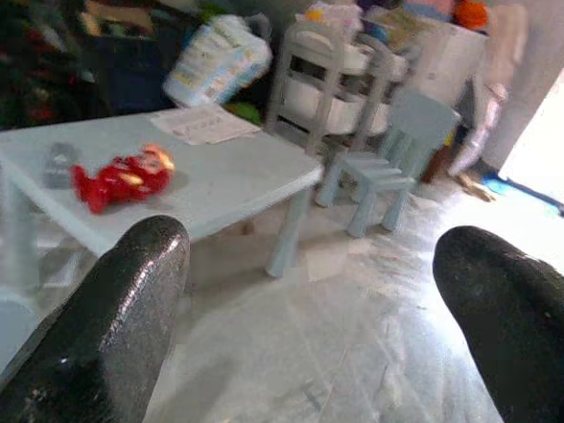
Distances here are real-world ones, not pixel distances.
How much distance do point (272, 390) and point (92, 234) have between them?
61.1 centimetres

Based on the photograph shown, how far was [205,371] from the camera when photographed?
1.00m

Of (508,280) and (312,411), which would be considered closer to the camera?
(508,280)

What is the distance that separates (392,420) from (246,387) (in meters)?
0.39

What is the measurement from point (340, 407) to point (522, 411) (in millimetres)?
1058

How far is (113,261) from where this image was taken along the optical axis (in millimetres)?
75

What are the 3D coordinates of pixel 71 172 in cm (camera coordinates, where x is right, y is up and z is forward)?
(-42.5, 8.0, 78.8)

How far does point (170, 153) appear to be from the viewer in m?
0.98

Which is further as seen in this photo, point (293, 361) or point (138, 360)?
point (293, 361)

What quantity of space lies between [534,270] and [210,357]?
3.488ft

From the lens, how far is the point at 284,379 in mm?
1042

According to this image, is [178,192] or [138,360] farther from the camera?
[178,192]

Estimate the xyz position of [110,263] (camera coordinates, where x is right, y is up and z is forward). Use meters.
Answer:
(-0.033, -0.010, 0.075)

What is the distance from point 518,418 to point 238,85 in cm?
144.0

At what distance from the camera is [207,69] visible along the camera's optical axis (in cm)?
137.0

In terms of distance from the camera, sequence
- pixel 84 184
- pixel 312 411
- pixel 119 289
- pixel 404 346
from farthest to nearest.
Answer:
pixel 404 346, pixel 312 411, pixel 84 184, pixel 119 289

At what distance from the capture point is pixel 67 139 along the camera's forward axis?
0.93 m

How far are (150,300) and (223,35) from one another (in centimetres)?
149.1

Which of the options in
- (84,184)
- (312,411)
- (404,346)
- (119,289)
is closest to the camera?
(119,289)

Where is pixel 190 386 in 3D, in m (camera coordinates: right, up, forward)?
(-0.224, -0.428, 0.961)

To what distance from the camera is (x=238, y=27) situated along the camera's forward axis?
4.604 ft

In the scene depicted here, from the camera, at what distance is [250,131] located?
123.0 centimetres

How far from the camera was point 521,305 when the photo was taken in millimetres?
72
